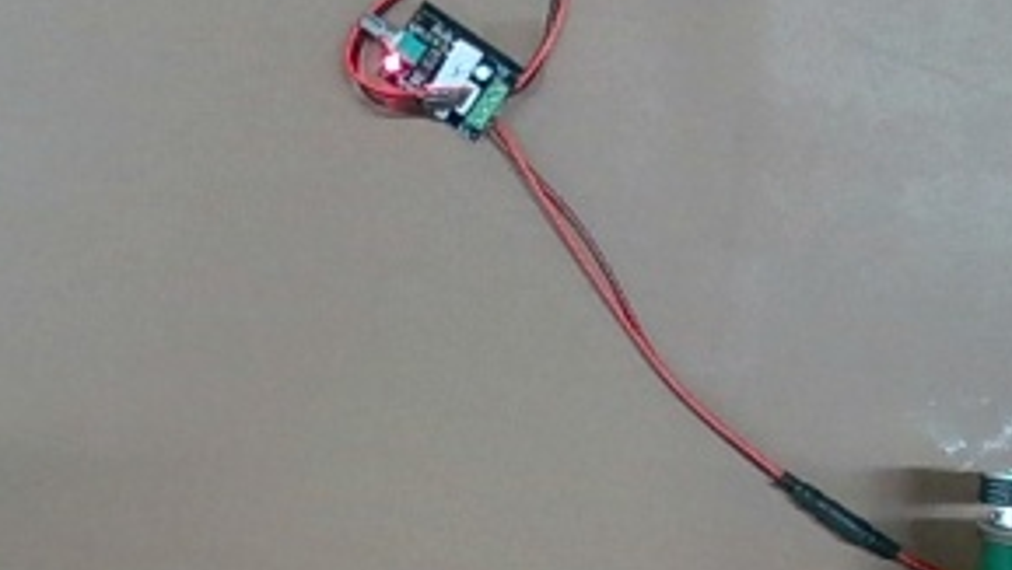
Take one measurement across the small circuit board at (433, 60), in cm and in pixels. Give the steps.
True size ≈ 4.9 cm
Opposite edges: (396, 36), (498, 104)
Size in pixels = √((498 − 396)² + (104 − 36)²) = 123 px
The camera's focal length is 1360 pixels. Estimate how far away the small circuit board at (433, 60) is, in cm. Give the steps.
Distance from the camera = focal length × true size ÷ size in pixels = 1360 × 4.9 ÷ 123 = 54.2 cm
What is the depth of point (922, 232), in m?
0.563
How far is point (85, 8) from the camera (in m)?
0.548
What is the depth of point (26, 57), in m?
0.550
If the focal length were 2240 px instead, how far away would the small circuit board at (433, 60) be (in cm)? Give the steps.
Distance from the camera = focal length × true size ÷ size in pixels = 2240 × 4.9 ÷ 123 = 89.2 cm
